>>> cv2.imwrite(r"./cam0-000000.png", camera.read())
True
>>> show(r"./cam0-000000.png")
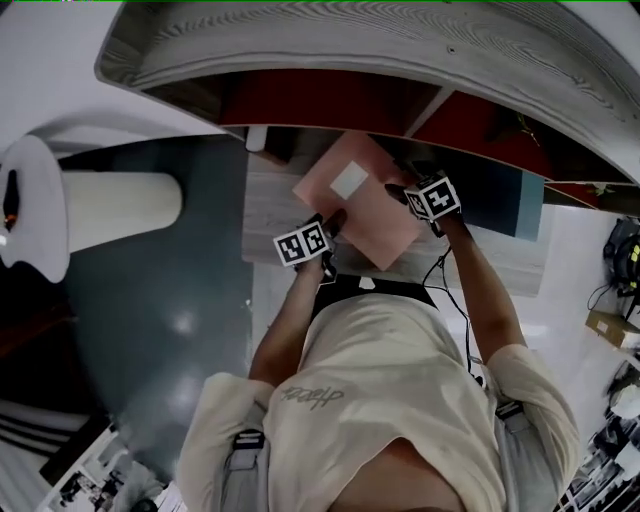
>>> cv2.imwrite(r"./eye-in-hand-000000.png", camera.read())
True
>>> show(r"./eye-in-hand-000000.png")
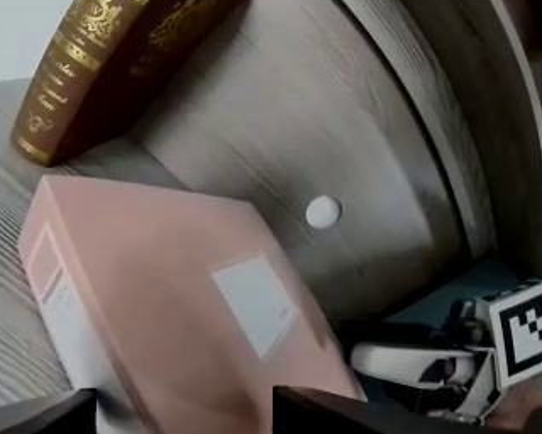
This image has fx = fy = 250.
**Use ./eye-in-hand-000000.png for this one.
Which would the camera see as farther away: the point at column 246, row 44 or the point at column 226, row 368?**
point at column 246, row 44

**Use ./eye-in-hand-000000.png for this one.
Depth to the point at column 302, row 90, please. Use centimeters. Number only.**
29.7

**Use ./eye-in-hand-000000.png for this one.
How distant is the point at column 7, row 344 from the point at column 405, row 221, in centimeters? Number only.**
45.0

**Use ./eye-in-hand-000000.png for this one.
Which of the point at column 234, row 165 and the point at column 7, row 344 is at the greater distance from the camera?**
point at column 234, row 165

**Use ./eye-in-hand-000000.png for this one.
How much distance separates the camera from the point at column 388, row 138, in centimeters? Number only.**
32.8

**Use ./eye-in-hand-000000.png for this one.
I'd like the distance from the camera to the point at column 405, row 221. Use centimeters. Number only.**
38.4

